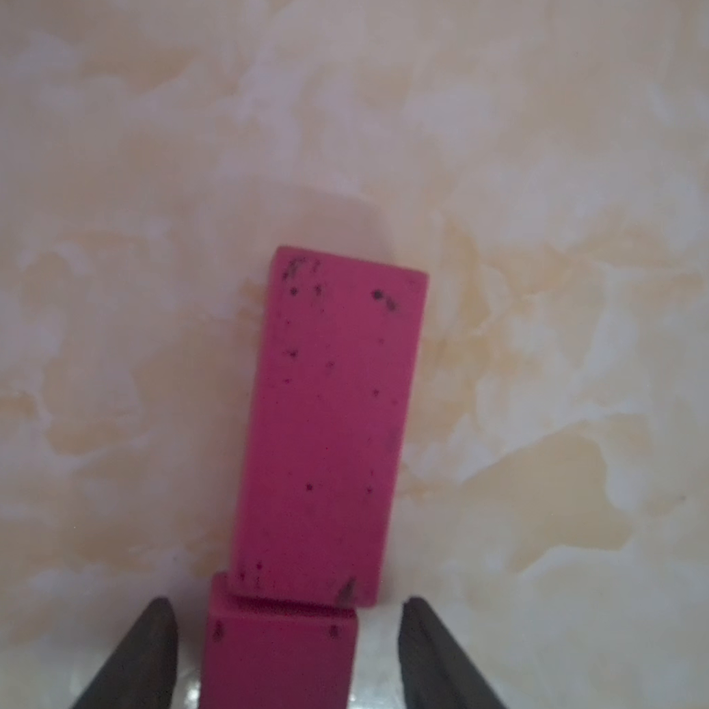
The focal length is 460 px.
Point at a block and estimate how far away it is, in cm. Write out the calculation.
Location: (342, 321)
Edges: (250, 419), (402, 442)
Apparent size = √((402 − 250)² + (442 − 419)²) = 154 px
Real size ≈ 2.7 cm
Distance from the camera = focal length × real size ÷ apparent size = 460 × 2.7 ÷ 154 = 8.1 cm
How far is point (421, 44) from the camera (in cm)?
9.4
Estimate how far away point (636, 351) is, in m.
0.103
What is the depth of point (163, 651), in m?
0.084
